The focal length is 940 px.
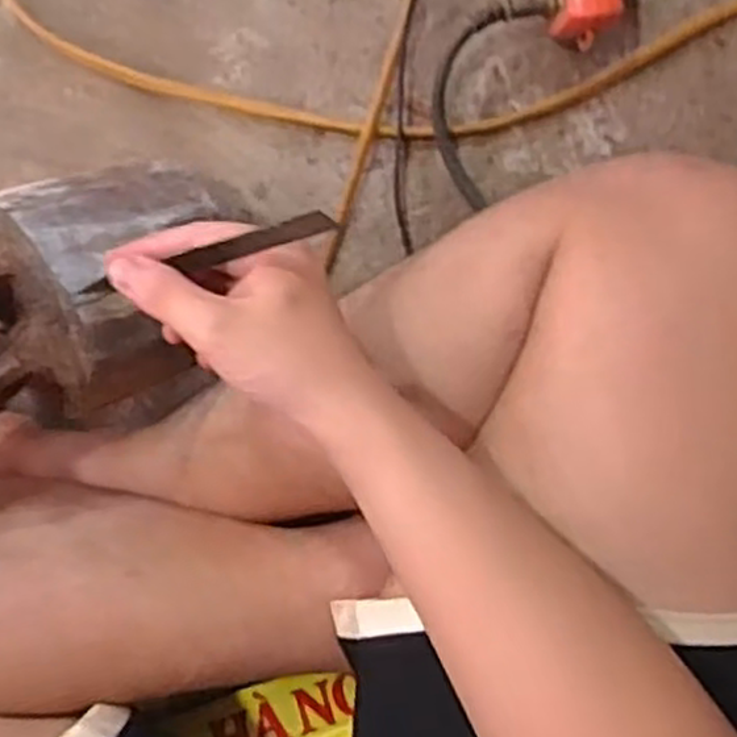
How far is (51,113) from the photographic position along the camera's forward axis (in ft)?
2.041

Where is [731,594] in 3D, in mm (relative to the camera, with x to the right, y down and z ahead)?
(170, 106, 435)

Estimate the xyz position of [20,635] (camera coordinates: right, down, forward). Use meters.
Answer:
(-0.170, 0.131, 0.466)

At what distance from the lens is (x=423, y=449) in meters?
0.406

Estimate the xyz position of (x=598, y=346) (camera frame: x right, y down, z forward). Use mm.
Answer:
(107, -10, 434)

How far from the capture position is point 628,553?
0.430 meters

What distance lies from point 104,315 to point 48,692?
194 mm

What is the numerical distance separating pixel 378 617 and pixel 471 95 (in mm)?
334

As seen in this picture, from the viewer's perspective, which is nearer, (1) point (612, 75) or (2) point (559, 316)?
(2) point (559, 316)

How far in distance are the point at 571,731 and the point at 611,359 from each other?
16.3 centimetres

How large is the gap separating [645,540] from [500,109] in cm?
30.9

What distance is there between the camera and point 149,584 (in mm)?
502

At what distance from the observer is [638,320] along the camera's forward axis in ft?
1.407

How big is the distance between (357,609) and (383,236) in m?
0.247

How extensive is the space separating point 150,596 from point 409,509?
0.567 ft

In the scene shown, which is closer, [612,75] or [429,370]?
[429,370]

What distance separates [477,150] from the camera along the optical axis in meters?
0.614

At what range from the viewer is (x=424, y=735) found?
1.627 ft

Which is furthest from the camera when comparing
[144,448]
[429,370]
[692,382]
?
[144,448]

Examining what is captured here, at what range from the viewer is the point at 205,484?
1.812 feet

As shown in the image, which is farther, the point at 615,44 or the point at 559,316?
the point at 615,44

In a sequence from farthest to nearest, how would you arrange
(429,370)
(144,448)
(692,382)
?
(144,448)
(429,370)
(692,382)

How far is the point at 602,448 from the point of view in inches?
17.03
